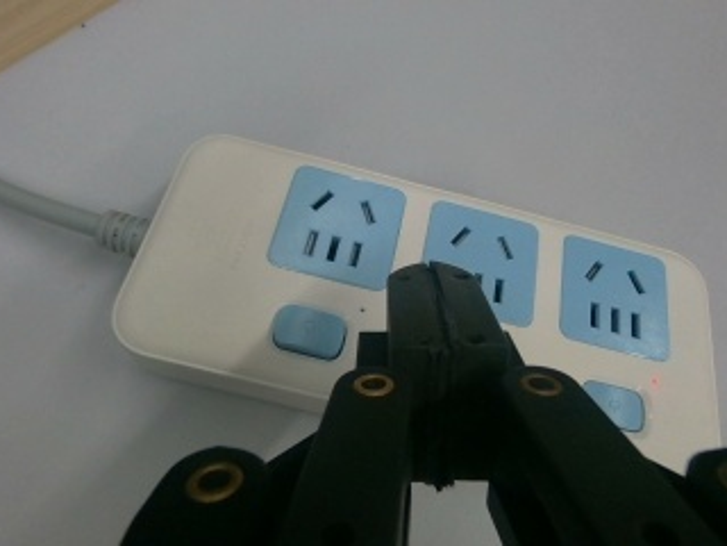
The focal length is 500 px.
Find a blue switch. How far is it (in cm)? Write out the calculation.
Location: (310, 328)
Endpoints: (273, 323), (343, 340)
Apparent size = √((343 - 273)² + (340 - 323)²) = 72 px
Actual size ≈ 1.9 cm
Depth = focal length × actual size / apparent size = 500 × 1.9 / 72 = 13.2 cm
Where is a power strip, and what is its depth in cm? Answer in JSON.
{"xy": [282, 233], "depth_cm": 13.8}
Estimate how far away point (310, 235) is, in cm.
14.0
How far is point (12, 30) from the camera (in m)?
0.191
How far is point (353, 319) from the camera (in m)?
0.132
